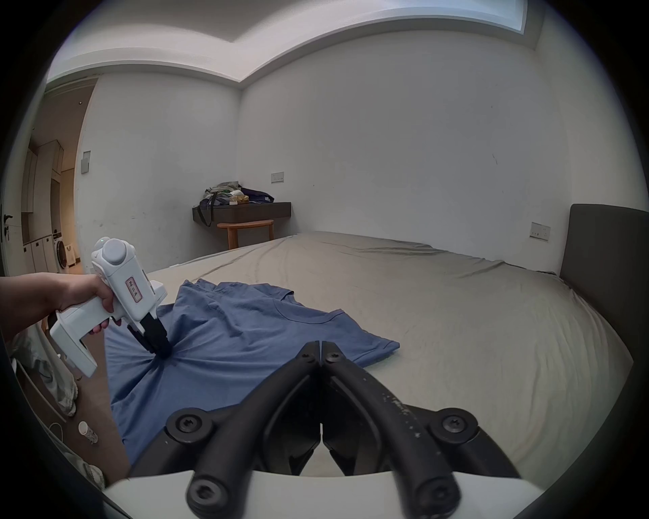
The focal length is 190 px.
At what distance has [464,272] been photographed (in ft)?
2.407

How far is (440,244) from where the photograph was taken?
1131 millimetres

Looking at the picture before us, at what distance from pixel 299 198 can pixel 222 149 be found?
127.4cm

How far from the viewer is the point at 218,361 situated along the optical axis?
0.281 metres

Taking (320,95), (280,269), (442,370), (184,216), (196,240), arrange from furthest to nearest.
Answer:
(196,240), (184,216), (320,95), (280,269), (442,370)

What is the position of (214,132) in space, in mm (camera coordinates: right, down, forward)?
(-1302, -1501, 1684)

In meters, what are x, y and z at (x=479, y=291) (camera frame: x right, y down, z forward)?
(0.568, 0.116, 0.549)

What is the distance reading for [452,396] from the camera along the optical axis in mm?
208

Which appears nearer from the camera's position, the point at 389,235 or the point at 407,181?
the point at 407,181

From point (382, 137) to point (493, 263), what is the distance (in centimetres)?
110.8

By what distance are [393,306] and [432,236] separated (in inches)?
35.28

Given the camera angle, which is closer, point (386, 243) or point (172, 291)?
point (172, 291)

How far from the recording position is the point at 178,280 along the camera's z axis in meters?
0.582

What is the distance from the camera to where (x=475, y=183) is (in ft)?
2.952

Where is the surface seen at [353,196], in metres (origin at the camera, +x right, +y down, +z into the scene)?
(0.215, -0.480, 1.395)

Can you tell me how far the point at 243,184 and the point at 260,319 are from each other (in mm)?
2131

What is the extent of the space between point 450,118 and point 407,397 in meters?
1.474

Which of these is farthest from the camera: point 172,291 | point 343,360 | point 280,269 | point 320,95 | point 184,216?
point 184,216

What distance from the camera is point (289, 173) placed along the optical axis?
65.37 inches

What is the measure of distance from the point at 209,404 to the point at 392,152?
58.62 inches

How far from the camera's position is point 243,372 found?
26.9 centimetres

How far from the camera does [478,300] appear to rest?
49.2 centimetres

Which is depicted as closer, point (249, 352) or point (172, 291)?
point (249, 352)
